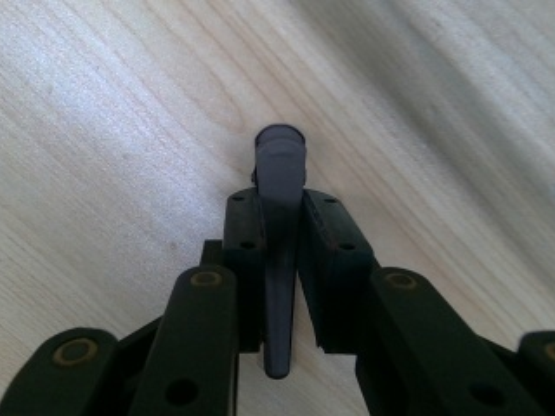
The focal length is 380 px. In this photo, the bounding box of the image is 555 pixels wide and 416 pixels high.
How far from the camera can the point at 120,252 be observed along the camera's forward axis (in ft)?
0.366

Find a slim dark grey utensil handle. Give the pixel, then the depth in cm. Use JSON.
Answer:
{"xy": [280, 163], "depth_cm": 8.4}

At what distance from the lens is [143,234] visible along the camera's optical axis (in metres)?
0.110

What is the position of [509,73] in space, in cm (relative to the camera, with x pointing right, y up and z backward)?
(5.9, 3.4, -10.1)

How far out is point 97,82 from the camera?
0.098m

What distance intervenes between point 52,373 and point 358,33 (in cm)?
9.7

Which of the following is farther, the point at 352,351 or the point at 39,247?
the point at 39,247

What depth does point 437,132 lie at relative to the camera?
4.10 inches

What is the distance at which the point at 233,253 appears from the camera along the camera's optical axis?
0.238 ft

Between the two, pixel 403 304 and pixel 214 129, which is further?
pixel 214 129

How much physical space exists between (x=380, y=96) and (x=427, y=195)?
3.1cm

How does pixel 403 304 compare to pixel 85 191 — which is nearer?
pixel 403 304

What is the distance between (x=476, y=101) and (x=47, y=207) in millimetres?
124

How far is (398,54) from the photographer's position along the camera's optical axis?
99mm

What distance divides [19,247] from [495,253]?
14.3 cm

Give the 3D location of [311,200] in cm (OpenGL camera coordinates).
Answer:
(0.8, 0.2, -8.9)

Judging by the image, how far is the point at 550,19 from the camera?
9.8 centimetres

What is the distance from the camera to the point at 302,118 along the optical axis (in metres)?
0.102
